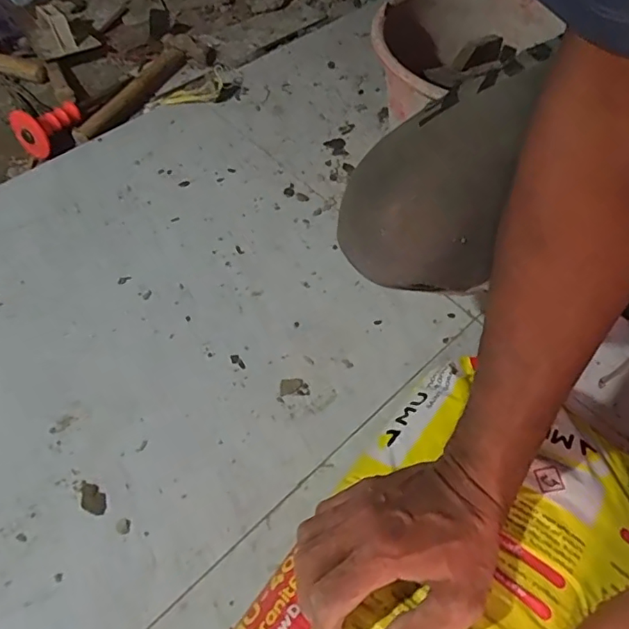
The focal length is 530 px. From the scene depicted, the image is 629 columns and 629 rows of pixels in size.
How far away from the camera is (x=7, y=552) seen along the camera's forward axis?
0.52 m

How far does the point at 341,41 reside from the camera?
96.5 centimetres

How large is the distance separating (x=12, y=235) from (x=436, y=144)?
2.106 ft

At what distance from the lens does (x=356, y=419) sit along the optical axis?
1.893ft

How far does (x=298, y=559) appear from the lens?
14.17 inches

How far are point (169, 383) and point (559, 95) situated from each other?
0.48 m

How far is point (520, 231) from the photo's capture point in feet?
1.01

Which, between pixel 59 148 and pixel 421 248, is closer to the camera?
pixel 421 248

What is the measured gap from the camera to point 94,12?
118.5 cm

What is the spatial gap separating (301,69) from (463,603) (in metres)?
0.84

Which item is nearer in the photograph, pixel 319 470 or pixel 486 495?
pixel 486 495

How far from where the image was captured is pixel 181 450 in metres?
0.57

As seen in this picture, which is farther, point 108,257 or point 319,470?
point 108,257

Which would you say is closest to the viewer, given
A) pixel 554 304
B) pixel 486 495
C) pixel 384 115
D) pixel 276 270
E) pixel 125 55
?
pixel 554 304

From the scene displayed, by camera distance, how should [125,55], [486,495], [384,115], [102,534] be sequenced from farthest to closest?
1. [125,55]
2. [384,115]
3. [102,534]
4. [486,495]

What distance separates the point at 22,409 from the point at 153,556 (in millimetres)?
223

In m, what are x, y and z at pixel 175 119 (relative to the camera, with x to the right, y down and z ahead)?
(-0.227, -0.319, 0.842)

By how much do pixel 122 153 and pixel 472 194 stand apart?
0.63 m

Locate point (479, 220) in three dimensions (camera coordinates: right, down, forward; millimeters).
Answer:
(112, -64, 351)

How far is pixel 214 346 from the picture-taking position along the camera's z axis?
627 millimetres

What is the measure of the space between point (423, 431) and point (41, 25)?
115.1 centimetres

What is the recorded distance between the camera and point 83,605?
498mm

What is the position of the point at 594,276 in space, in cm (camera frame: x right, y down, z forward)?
(16.3, -2.2, 30.3)
